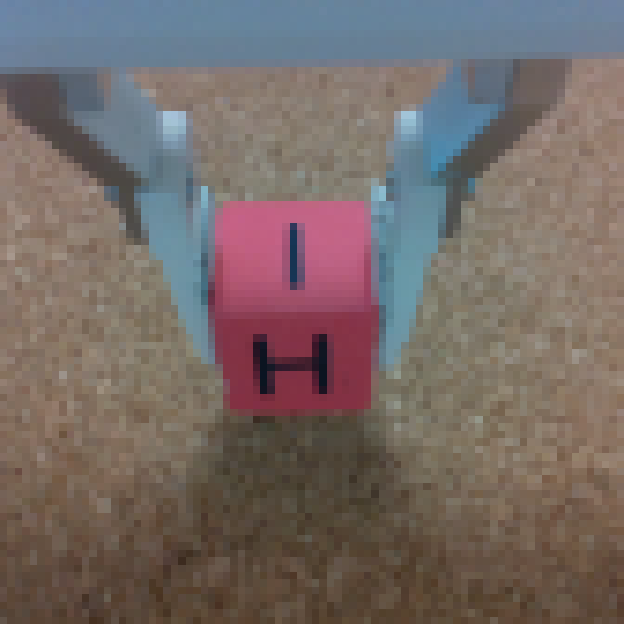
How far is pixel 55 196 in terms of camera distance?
0.873 ft

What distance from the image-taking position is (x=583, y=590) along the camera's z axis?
197mm

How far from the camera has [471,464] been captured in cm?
21.6

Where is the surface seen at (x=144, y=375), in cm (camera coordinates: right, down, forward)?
(-5.0, 1.8, 22.5)

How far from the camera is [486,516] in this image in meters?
0.207

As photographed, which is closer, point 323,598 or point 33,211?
point 323,598

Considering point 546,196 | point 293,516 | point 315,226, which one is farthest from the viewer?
point 546,196

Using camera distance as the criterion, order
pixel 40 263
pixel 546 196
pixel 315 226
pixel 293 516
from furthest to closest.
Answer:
pixel 546 196, pixel 40 263, pixel 293 516, pixel 315 226

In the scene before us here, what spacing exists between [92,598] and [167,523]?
0.94 inches

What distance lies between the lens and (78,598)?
0.185 meters

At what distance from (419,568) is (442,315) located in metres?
0.083

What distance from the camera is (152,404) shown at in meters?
0.219

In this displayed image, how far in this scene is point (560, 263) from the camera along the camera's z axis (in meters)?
0.269

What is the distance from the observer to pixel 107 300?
0.240 metres

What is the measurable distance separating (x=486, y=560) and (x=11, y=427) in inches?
5.10

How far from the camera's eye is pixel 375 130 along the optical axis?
305 millimetres

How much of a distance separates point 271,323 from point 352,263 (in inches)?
0.88

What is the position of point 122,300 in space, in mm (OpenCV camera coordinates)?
(-61, -4, 241)

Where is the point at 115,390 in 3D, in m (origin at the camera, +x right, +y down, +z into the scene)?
(-0.058, 0.022, 0.221)

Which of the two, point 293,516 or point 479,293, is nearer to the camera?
point 293,516

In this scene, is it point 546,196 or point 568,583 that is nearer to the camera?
point 568,583

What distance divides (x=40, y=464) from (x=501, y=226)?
0.558 ft

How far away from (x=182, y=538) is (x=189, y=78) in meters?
0.193
